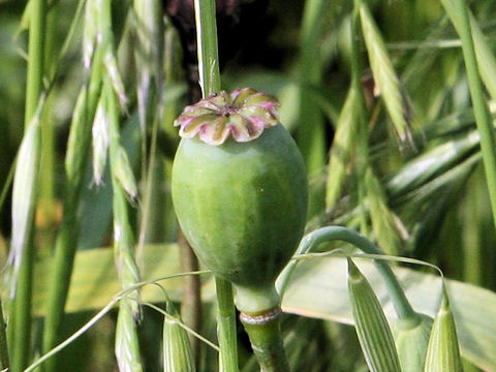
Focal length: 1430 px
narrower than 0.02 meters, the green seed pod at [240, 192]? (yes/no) no
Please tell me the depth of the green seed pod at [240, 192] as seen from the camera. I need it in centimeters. 33.5
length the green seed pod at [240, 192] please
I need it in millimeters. 52
